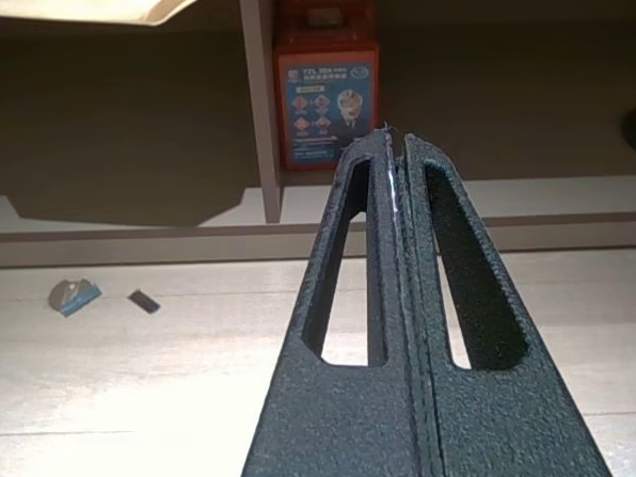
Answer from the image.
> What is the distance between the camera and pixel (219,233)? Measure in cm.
95.2
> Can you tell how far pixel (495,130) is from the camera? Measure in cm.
105.5
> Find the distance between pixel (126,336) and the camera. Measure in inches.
36.1
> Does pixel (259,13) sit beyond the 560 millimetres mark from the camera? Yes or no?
Yes
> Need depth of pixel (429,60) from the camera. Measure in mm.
1178
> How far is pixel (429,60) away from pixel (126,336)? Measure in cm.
67.4
